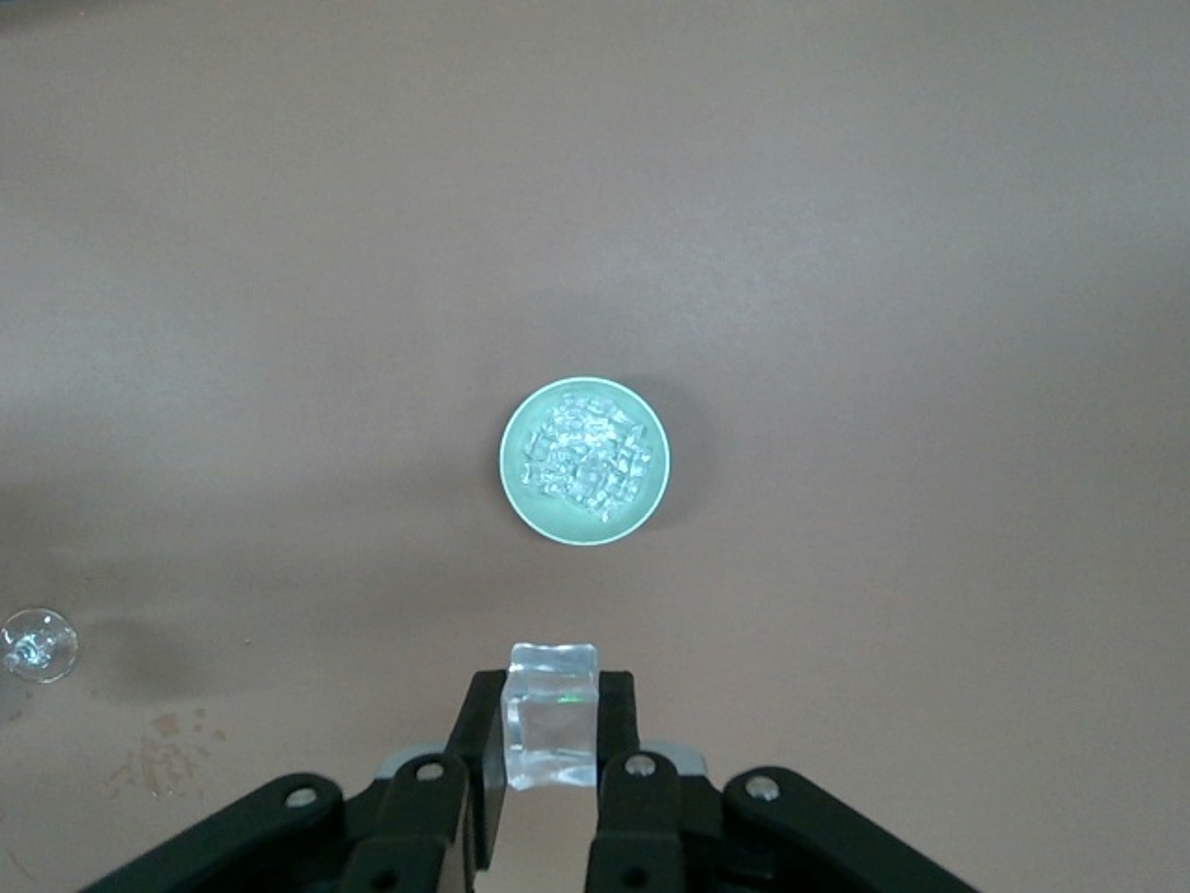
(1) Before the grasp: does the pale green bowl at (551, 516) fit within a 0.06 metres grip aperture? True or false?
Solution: false
